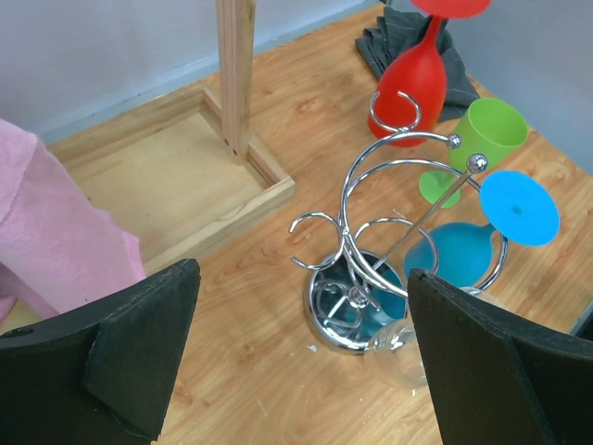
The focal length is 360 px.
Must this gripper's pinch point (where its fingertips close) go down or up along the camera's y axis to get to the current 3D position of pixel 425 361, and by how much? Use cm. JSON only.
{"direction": "down", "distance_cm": 2.9}

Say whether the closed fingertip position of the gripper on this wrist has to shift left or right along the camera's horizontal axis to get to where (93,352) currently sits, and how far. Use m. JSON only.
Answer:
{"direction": "left", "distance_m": 0.044}

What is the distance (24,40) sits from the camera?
0.451 meters

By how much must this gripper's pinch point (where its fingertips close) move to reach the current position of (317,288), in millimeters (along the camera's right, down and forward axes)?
(21, 67, 341)

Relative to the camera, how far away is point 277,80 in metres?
0.673

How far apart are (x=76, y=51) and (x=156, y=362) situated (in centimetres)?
55.7

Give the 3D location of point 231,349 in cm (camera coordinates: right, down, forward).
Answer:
(-9.0, 15.6, 45.7)

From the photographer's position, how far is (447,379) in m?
0.107

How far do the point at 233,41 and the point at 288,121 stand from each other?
0.846 ft

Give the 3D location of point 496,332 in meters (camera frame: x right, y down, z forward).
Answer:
(0.044, 0.024, 0.081)

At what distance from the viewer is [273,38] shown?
736 millimetres

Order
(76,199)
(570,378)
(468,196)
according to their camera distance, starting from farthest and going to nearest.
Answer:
1. (468,196)
2. (76,199)
3. (570,378)

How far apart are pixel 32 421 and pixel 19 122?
24.27 inches

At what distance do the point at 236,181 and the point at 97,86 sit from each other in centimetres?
26.8

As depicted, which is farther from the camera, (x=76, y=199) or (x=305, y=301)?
(x=305, y=301)

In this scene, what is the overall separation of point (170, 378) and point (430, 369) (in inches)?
3.44

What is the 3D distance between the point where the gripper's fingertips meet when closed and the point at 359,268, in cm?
15.3

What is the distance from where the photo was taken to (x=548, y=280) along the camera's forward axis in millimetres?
568

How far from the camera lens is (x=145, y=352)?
102 mm

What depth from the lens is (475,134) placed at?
460 mm

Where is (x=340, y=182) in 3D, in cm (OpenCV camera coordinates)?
(6.2, -7.1, 59.3)

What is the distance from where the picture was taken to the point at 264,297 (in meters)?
0.492

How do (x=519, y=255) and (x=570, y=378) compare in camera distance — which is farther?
(x=519, y=255)

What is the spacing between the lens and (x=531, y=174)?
0.663 meters

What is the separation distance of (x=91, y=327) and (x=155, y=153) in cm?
53.2

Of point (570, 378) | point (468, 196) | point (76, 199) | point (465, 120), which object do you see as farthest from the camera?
point (468, 196)

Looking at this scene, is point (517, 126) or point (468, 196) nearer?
point (517, 126)
